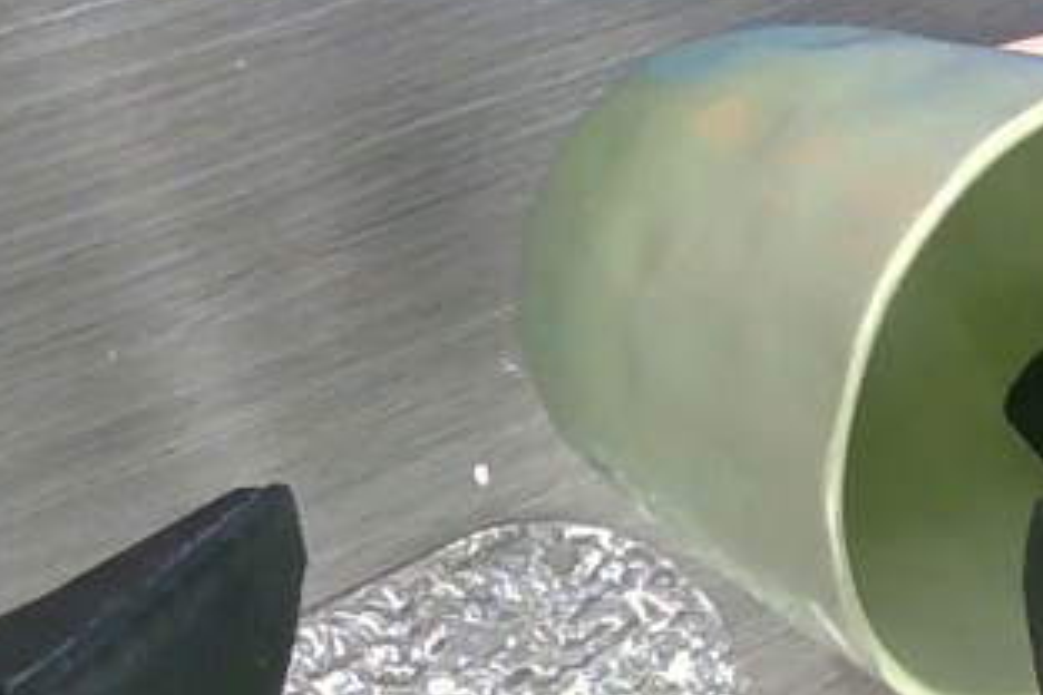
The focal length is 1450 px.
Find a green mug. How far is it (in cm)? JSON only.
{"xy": [854, 215], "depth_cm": 17.0}
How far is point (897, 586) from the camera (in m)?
0.21
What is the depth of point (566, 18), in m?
0.39
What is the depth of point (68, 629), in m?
0.10
